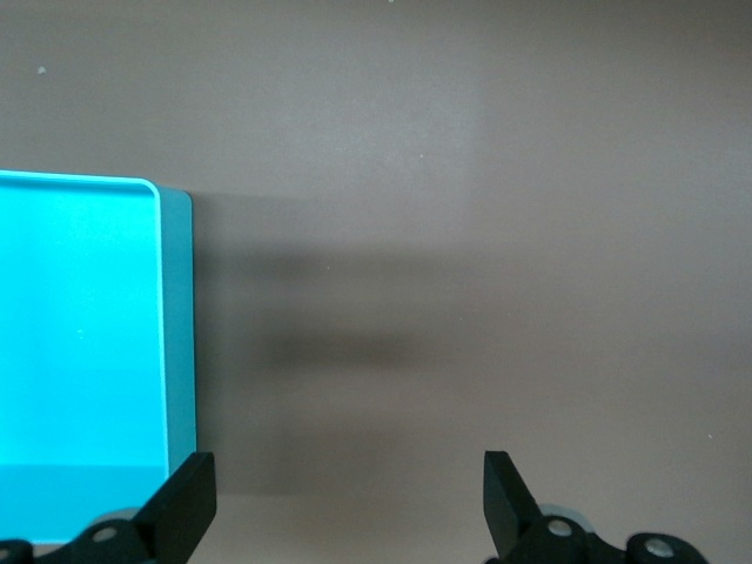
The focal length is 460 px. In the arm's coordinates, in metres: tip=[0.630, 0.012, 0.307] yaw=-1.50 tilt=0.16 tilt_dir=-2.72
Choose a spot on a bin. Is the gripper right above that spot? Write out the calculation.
Bin: at (176, 316)
Spot straight below the gripper: (352, 275)
Offset right in the image ≈ -0.157 m
Offset up in the image ≈ -0.019 m
Image right, in the arm's axes = (cos(yaw), sin(yaw)) = (cos(-1.50), sin(-1.50)) = (0.071, -0.997)
Image up, in the arm's axes = (-sin(yaw), cos(yaw)) = (0.997, 0.071)
Move = offset right × image right + offset up × image up = -0.157 × (0.071, -0.997) + (-0.019) × (0.997, 0.071) = (-0.030, 0.155) m
Target = tip + move = (0.630, 0.012) + (-0.030, 0.155) = (0.600, 0.167) m
Distance to move = √((-0.030)² + 0.155²) = 0.158 m
Lined up (within 0.02 m)? 0.158 ≥ 0.02, so no
